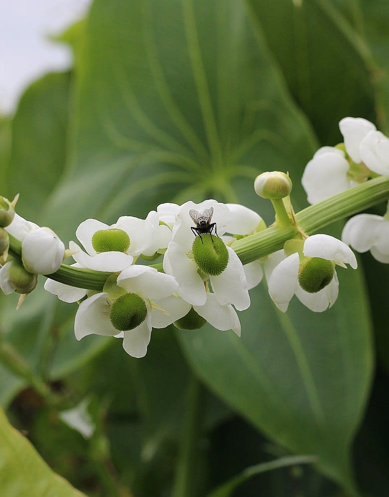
<question>What's the distance to the fly seen at (202,222) from the camera position?</question>
<answer>About 17.5cm.</answer>
<question>Say the depth of the white petal cluster seen at (292,268).</question>
<answer>About 18.0cm.</answer>
<question>Using depth, how far is the flower petal seen at (101,259) from the white petal cluster seen at (292,268)?</question>
<answer>About 4.2cm.</answer>
<question>Would you say the white flower seen at (189,269) lies more than 8cm from where the camera is? Yes or no?</question>
<answer>Yes.</answer>
<question>please estimate depth for the flower petal seen at (101,259)</question>
<answer>About 16.8cm.</answer>
<question>What's the depth of the textured green sphere seen at (210,254) in this frame?</question>
<answer>About 17.0cm.</answer>
<question>10cm — is point (315,244) closer than that to the camera? Yes or no?</question>
<answer>No.</answer>
<question>From this vantage point, how far off is point (104,234)?</question>
<answer>About 17.7cm.</answer>
